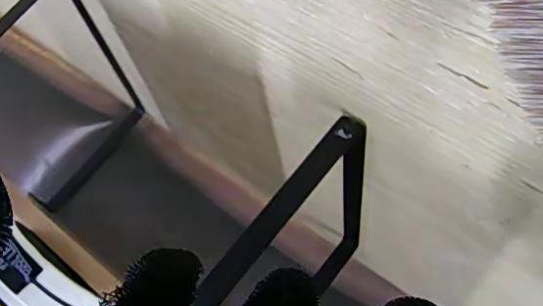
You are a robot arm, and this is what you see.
between the spot at (288, 84) and the spot at (146, 237) which is further from camera
The spot at (146, 237)
between the spot at (191, 52) and the spot at (18, 138) which is further from camera
The spot at (18, 138)
between the spot at (520, 256) and the spot at (535, 167) which is further from camera
The spot at (520, 256)
Let me check the distance from the spot at (288, 84) to the spot at (146, 237).
281 mm
If I drew a straight line from the spot at (18, 138) to the spot at (535, 167), how long would it be?
510 mm
